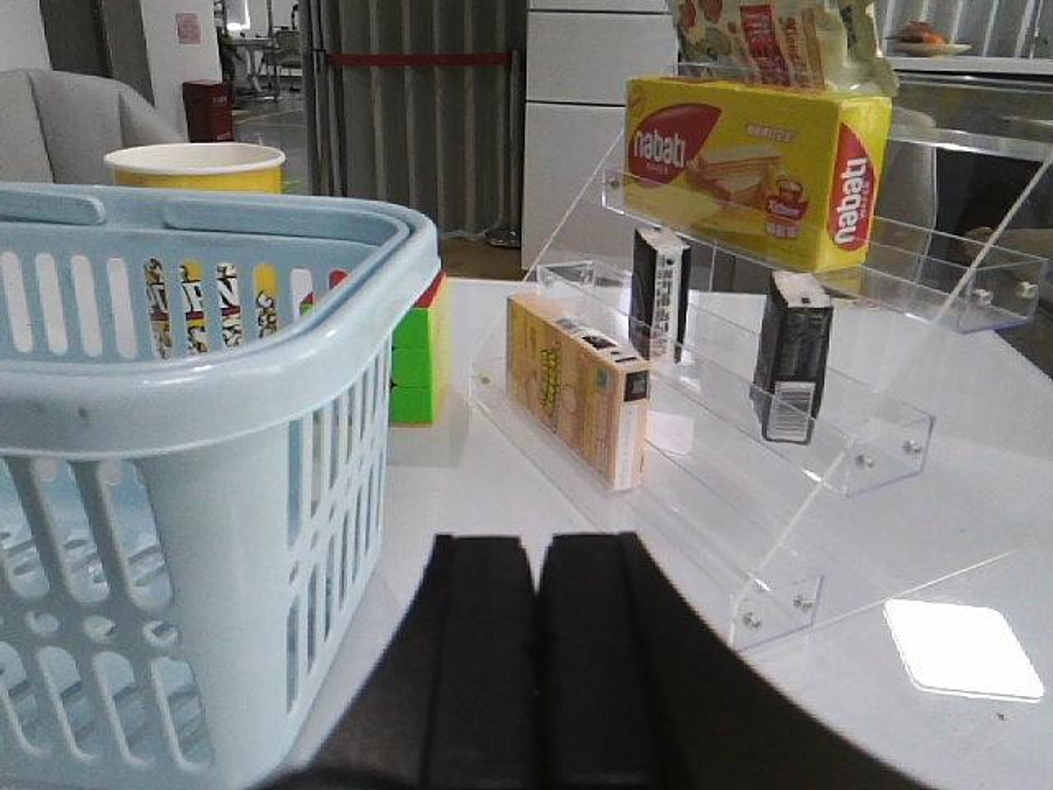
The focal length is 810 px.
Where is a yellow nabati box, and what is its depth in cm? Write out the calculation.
Location: (762, 168)
Endpoints: (744, 248), (760, 86)
Size in the image = √((760 - 744)² + (248 - 86)²) = 163 px
Actual size ≈ 9.1 cm
Distance from the camera = focal length × actual size / size in the image = 810 × 9.1 / 163 = 45.2 cm
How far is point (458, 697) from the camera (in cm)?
8.0
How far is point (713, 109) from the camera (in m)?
0.487
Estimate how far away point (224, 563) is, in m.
0.249
